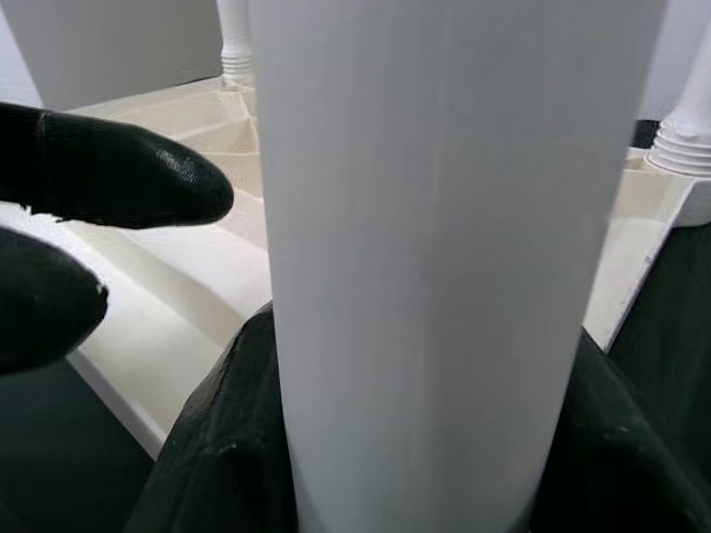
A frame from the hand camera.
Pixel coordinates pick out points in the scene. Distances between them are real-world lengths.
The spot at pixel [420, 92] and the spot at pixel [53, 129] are 10.9 centimeters apart.
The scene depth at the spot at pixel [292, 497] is 6.1 centimeters.
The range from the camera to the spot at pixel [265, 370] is 6.4 centimeters.
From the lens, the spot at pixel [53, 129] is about 11.4 centimeters away.
